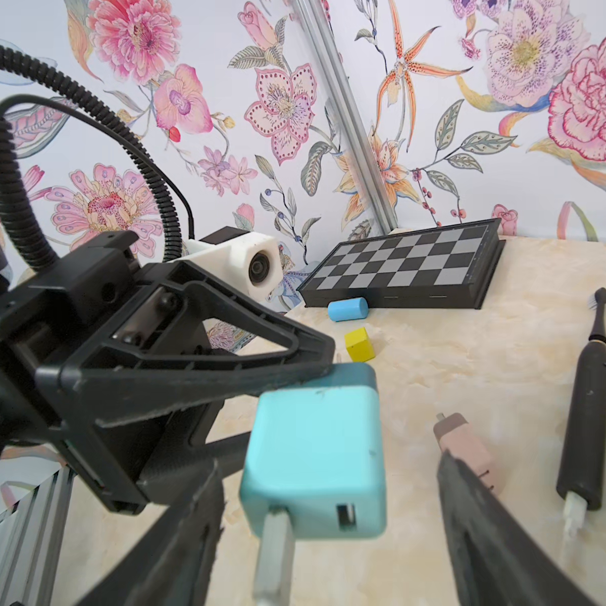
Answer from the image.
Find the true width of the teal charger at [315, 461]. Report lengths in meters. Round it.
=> 0.04 meters
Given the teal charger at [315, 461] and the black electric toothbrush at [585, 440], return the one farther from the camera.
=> the black electric toothbrush
